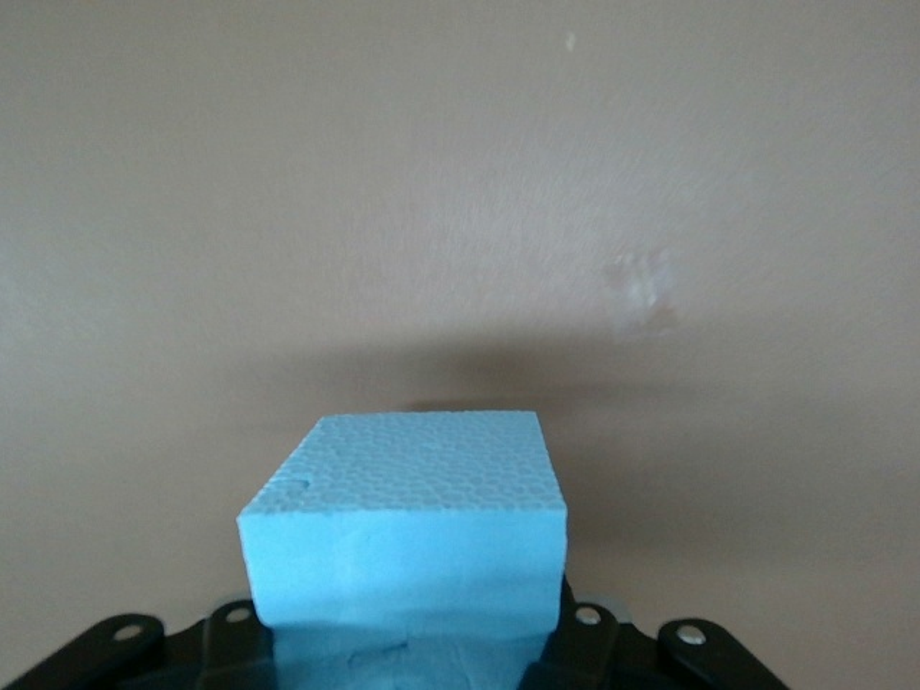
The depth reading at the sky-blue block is 0.103 meters.
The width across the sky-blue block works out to 0.060 meters.
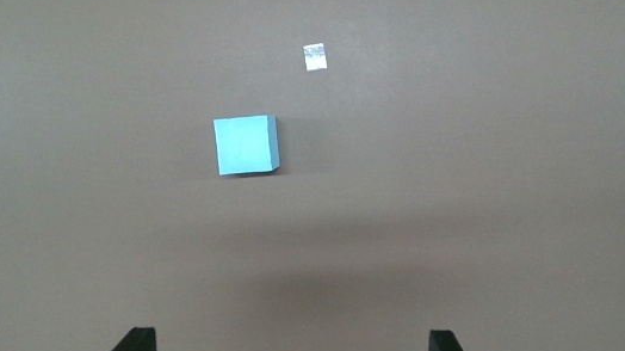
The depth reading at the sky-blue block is 0.498 meters.
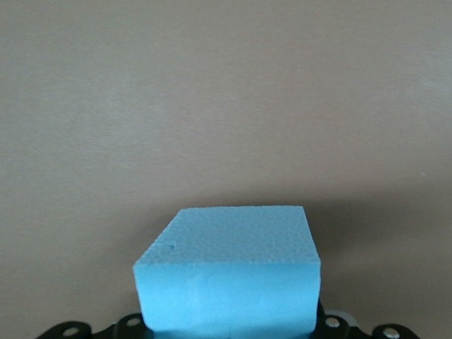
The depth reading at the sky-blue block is 0.103 meters.
